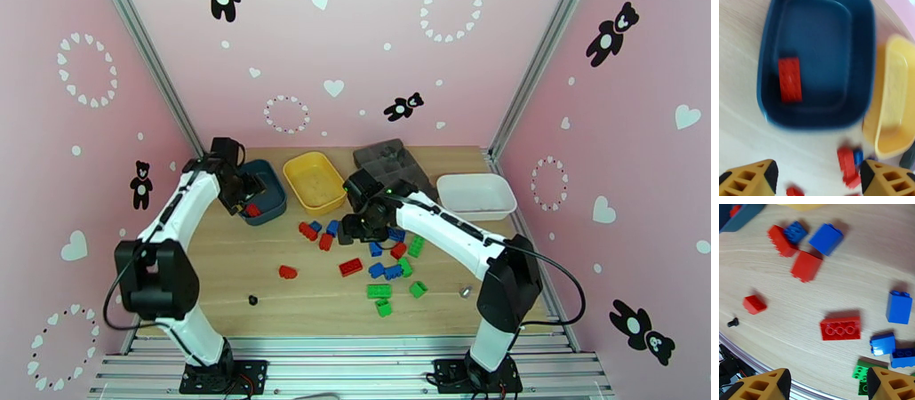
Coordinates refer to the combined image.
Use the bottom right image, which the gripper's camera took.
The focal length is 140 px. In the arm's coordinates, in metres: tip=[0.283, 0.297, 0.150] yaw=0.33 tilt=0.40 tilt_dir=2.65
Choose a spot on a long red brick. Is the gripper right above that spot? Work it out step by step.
Long red brick: pixel (840, 328)
Where the gripper would land: (850, 324)
Offset right in the picture ≈ -0.017 m
Offset up in the picture ≈ -0.009 m
Picture right, in the arm's axes = (cos(yaw), sin(yaw)) = (cos(0.33), sin(0.33)) = (0.946, 0.324)
Picture up, in the arm's axes = (-sin(yaw), cos(yaw)) = (-0.324, 0.946)
Move = offset right · picture right + offset up · picture up = -0.017 · (0.946, 0.324) + (-0.009) · (-0.324, 0.946) = (-0.013, -0.014) m
New position = tip + move = (0.283, 0.297) + (-0.013, -0.014) = (0.270, 0.283) m
Distance to move = √((-0.013)² + (-0.014)²) = 0.019 m
Lined up (within 0.02 m)? 0.019 < 0.02, so yes
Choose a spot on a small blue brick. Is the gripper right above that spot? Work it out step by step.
Small blue brick: pixel (883, 344)
Where the gripper would land: (850, 324)
Offset right in the picture ≈ 0.054 m
Offset up in the picture ≈ -0.032 m
Picture right, in the arm's axes = (cos(yaw), sin(yaw)) = (cos(0.33), sin(0.33)) = (0.946, 0.324)
Picture up, in the arm's axes = (-sin(yaw), cos(yaw)) = (-0.324, 0.946)
Move = offset right · picture right + offset up · picture up = 0.054 · (0.946, 0.324) + (-0.032) · (-0.324, 0.946) = (0.061, -0.013) m
New position = tip + move = (0.283, 0.297) + (0.061, -0.013) = (0.344, 0.284) m
Distance to move = √(0.061² + (-0.013)²) = 0.062 m
Lined up (within 0.02 m)? 0.062 ≥ 0.02, so no
